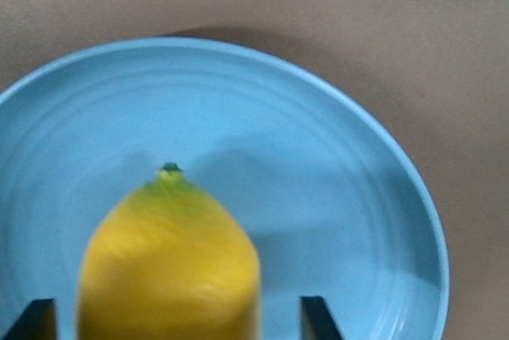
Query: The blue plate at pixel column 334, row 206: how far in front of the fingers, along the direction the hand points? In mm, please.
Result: 16 mm.
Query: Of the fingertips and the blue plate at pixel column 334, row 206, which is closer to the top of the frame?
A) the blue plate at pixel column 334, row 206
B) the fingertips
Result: A)
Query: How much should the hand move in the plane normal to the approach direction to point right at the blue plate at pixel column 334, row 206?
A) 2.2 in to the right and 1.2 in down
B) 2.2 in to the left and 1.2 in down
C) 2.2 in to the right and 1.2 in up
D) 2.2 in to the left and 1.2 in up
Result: C)
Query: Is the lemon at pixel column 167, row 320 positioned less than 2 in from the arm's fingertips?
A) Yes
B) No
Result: A)
